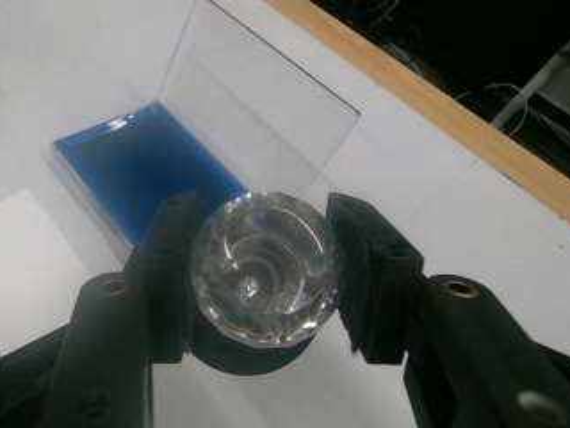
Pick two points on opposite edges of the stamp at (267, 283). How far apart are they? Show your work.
Physical size ≈ 3.5 cm
Opposite edges: (267, 193), (267, 348)
Size in the image = 348 − 193 = 155 px
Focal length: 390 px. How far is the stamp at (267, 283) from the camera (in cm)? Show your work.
Distance = focal length × physical size / size in the image = 390 × 3.5 / 155 = 8.8 cm
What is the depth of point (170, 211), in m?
0.096
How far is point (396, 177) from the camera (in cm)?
31.9
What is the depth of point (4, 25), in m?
0.345
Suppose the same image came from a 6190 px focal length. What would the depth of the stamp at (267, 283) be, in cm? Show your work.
Distance = focal length × physical size / size in the image = 6190 × 3.5 / 155 = 139.8 cm
